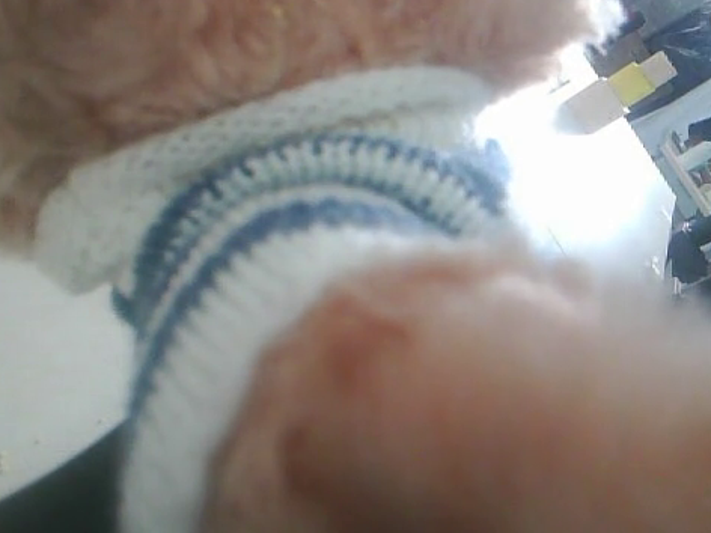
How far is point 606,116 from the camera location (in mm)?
1392

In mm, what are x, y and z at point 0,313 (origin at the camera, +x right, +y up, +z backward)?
(-126, -17, -267)

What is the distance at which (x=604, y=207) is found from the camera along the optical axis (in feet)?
3.87

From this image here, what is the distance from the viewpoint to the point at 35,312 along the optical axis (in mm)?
278

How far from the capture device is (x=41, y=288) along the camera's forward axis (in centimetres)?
28.5

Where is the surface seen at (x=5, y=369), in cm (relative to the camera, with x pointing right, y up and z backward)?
(-12.0, -3.5, -25.9)

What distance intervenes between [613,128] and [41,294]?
63.52 inches

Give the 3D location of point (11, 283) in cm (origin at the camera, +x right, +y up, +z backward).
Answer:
(-12.7, -0.6, -27.6)

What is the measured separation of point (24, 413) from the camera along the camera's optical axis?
257 millimetres

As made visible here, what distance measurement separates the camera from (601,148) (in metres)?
1.44

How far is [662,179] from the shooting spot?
189.0 centimetres

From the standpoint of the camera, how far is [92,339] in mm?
292

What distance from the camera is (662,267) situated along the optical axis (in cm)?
127.9
